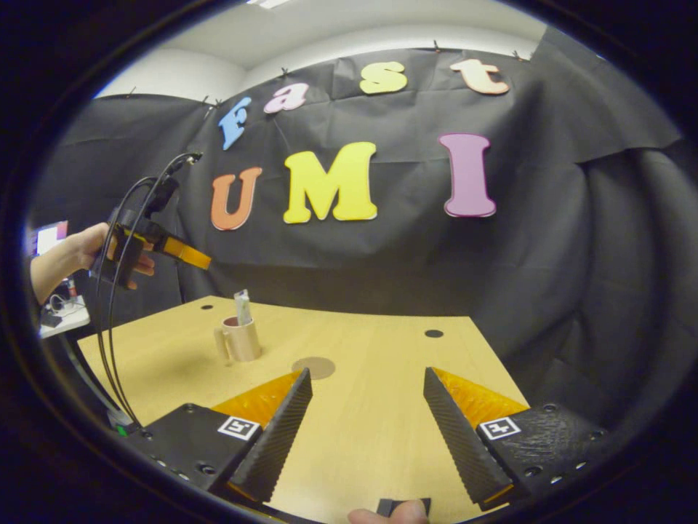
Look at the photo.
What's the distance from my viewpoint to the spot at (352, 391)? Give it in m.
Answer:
0.370 m
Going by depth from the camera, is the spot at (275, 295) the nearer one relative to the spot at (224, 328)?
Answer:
No
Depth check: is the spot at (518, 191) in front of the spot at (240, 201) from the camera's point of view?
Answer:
Yes
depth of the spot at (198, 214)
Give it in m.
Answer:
1.045 m
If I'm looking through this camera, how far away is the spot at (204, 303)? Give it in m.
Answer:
0.905 m
